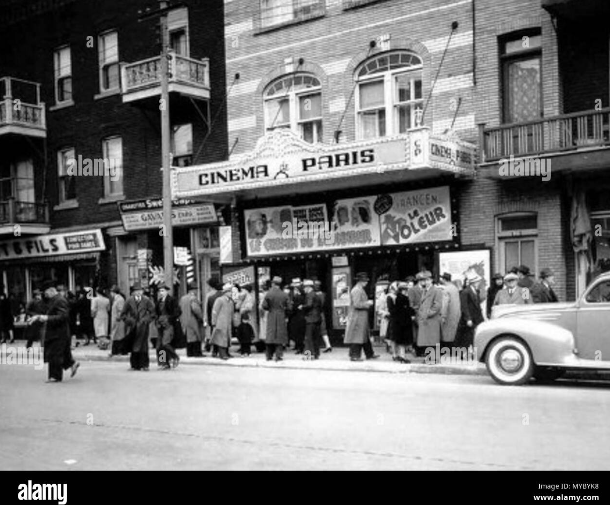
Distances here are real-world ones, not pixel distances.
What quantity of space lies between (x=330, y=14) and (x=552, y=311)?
11.9 m

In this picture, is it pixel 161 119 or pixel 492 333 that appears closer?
pixel 492 333

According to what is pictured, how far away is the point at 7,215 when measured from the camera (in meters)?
28.2

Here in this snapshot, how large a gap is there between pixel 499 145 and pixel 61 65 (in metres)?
17.7

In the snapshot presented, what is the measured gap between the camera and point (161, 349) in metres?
17.0

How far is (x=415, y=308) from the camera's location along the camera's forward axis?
653 inches

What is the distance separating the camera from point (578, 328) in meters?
12.0

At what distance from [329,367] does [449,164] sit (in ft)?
17.3

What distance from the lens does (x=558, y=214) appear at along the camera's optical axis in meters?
17.2

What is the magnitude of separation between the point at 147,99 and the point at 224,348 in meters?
9.41

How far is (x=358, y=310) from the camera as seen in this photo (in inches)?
657

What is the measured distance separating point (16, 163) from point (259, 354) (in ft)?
50.5

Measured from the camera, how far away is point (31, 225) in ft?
92.5

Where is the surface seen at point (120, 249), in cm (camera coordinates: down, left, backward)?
(-9, 608, -2653)

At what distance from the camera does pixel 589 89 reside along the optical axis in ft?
56.3

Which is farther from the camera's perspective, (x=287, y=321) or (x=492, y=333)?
(x=287, y=321)

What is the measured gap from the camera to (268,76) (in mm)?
22371

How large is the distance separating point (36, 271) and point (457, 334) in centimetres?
1831

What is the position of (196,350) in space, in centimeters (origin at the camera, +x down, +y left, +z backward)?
(227, 252, -1866)

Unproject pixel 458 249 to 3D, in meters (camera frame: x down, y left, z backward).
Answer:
(-0.07, -3.58, -18.74)

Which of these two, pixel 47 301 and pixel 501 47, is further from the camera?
pixel 501 47
